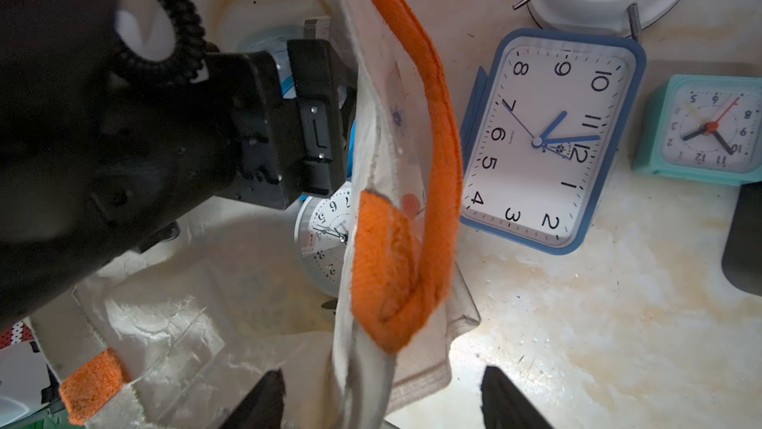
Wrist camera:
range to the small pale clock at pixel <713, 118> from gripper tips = 276 mm
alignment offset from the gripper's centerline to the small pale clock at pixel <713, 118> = right 225 mm, up 53 mm
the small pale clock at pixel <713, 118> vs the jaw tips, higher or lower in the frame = higher
